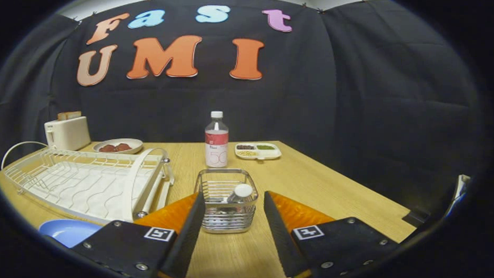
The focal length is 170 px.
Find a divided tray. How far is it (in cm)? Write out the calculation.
Pixel: (258, 150)
Endpoints: (234, 151), (280, 151)
Apparent span = 280 - 234 = 46 px
Physical span ≈ 16.2 cm
Depth = focal length * physical span / apparent span = 170 * 16.2 / 46 = 59.9 cm
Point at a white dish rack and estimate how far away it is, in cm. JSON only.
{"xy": [90, 184], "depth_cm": 30.0}
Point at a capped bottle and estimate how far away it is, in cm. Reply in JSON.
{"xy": [217, 139], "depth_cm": 43.9}
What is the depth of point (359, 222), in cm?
6.7
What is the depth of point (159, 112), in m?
0.699
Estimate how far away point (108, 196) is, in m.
0.275
